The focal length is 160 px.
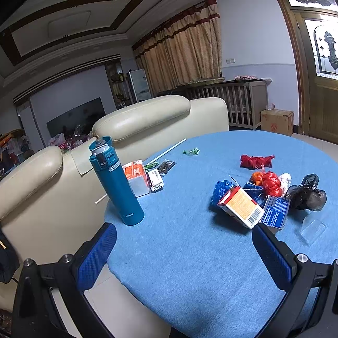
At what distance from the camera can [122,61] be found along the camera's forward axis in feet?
12.43

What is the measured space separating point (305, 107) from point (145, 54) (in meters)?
4.08

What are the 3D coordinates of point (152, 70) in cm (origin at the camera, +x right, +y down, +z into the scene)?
(-51.3, -271.0, 378.6)

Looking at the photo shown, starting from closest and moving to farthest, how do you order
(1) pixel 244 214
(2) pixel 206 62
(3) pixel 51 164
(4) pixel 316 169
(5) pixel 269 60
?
1. (1) pixel 244 214
2. (4) pixel 316 169
3. (3) pixel 51 164
4. (5) pixel 269 60
5. (2) pixel 206 62

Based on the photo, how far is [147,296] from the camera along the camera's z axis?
0.728ft

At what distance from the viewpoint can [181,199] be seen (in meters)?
0.44

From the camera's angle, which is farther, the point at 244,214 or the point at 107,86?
the point at 107,86

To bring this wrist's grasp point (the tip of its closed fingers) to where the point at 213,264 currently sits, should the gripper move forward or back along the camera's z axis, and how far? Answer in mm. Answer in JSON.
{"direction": "forward", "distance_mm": 124}

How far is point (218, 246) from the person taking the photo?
0.28 m

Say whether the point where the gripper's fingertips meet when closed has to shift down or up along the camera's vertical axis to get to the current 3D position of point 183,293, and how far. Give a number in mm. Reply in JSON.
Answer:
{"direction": "down", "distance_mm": 174}

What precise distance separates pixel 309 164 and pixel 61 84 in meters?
4.79

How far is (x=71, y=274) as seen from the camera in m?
0.05

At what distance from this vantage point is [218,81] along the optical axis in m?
2.09

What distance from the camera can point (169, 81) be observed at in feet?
11.72

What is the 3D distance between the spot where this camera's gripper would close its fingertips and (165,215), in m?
0.29

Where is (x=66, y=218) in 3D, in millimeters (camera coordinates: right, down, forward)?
(-479, 215, 599)

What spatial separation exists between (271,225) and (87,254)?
1.001ft

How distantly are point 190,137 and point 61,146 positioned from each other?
90.90 inches

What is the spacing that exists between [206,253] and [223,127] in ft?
3.17

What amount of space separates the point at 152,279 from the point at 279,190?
0.34 meters

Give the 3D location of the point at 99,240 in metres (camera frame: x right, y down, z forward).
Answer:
(-0.043, 0.042, 0.083)

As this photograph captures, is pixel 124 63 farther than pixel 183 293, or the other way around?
pixel 124 63

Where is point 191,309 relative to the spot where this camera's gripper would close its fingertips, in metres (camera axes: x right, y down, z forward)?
(0.020, 0.188, 0.057)

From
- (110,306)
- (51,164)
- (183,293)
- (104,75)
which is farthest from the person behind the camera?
(104,75)

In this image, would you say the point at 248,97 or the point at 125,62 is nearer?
the point at 248,97

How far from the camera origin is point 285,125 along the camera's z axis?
5.671 feet

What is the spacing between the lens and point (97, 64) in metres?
3.41
